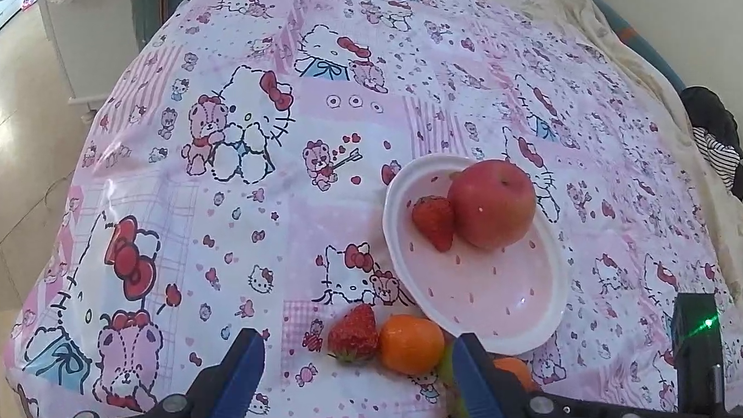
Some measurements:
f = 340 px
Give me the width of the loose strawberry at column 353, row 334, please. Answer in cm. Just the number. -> 3.3
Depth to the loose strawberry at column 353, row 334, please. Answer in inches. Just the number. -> 8.1
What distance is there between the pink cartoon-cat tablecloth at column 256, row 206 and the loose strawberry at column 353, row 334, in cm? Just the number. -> 11.4
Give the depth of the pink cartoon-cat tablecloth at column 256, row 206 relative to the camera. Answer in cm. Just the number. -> 23.6
